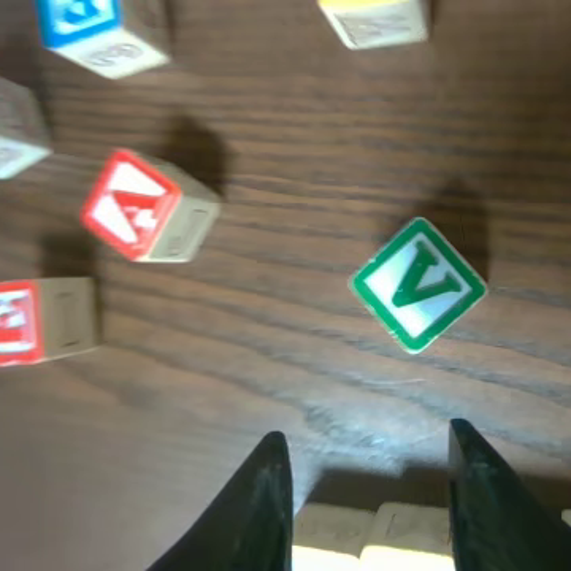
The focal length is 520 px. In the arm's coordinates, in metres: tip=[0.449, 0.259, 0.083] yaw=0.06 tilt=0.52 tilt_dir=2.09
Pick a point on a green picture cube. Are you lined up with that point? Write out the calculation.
Green picture cube: pixel (416, 284)
Where the gripper would land: (416, 391)
Gap right in the picture: about 0.004 m
Gap up in the picture: about 0.036 m
Picture right, in the arm's axes = (cos(yaw), sin(yaw)) = (cos(0.06), sin(0.06)) = (0.998, 0.060)
Picture up, in the arm's axes = (-sin(yaw), cos(yaw)) = (-0.060, 0.998)
Move = gap right * picture right + gap up * picture up = 0.004 * (0.998, 0.060) + 0.036 * (-0.060, 0.998) = (0.002, 0.036) m
New position = tip + move = (0.449, 0.259) + (0.002, 0.036) = (0.451, 0.295) m
Length of the move = sqrt(0.002^2 + 0.036^2) = 0.036 m
Lined up (within 0.02 m)? 0.036 >= 0.02, so no
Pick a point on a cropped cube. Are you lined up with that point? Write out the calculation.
Cropped cube: pixel (35, 314)
Where the gripper would land: (416, 391)
Gap right in the picture: about -0.132 m
Gap up in the picture: about 0.026 m
Picture right, in the arm's axes = (cos(yaw), sin(yaw)) = (cos(0.06), sin(0.06)) = (0.998, 0.060)
Picture up, in the arm's axes = (-sin(yaw), cos(yaw)) = (-0.060, 0.998)
Move = gap right * picture right + gap up * picture up = -0.132 * (0.998, 0.060) + 0.026 * (-0.060, 0.998) = (-0.133, 0.018) m
New position = tip + move = (0.449, 0.259) + (-0.133, 0.018) = (0.316, 0.277) m
Length of the move = sqrt((-0.133)^2 + 0.018^2) = 0.134 m
Lined up (within 0.02 m)? 0.134 >= 0.02, so no
